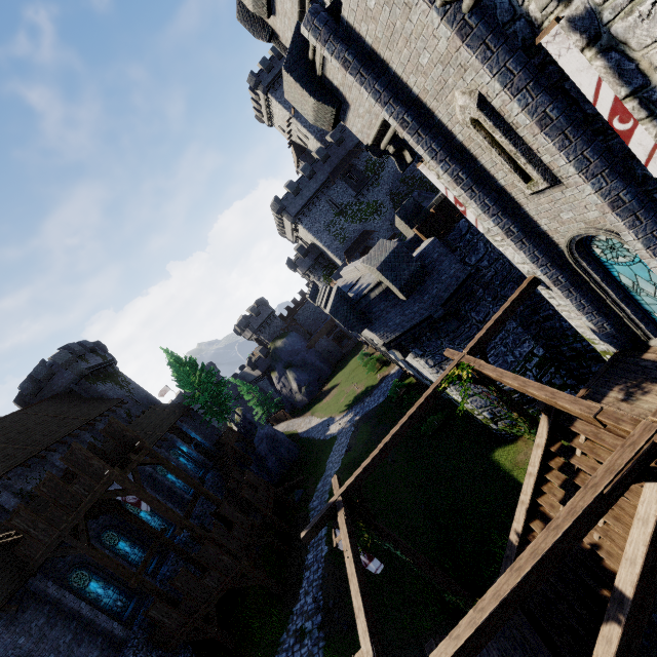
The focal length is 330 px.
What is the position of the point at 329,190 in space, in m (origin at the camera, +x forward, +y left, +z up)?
(46.09, -0.07, 19.37)

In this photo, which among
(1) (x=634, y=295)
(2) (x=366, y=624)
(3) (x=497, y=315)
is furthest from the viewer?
(3) (x=497, y=315)

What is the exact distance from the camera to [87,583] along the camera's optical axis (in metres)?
18.0

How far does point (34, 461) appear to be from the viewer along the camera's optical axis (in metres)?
24.6

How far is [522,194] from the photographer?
7934 millimetres

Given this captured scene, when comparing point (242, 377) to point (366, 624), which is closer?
point (366, 624)

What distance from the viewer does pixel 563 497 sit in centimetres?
884

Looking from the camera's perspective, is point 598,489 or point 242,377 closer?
point 598,489

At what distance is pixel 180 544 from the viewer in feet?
77.5

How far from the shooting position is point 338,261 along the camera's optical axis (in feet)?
157

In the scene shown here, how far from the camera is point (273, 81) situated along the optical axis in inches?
1914

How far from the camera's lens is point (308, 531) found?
421 inches

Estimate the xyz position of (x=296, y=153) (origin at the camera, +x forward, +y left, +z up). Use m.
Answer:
(56.41, 5.55, 30.05)

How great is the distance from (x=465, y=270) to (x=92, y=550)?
21962mm

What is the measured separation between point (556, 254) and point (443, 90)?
5.09 metres

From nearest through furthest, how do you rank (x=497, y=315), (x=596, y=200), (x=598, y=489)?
(x=598, y=489) → (x=596, y=200) → (x=497, y=315)

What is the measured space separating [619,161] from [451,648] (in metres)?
8.46

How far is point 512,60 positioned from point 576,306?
6698 mm

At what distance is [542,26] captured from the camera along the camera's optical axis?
16.1 ft

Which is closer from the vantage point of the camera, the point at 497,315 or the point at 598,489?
the point at 598,489

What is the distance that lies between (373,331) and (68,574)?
20841mm

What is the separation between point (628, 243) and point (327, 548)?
19.1m

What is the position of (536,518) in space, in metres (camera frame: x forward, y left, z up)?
(9.56, -6.05, -5.54)
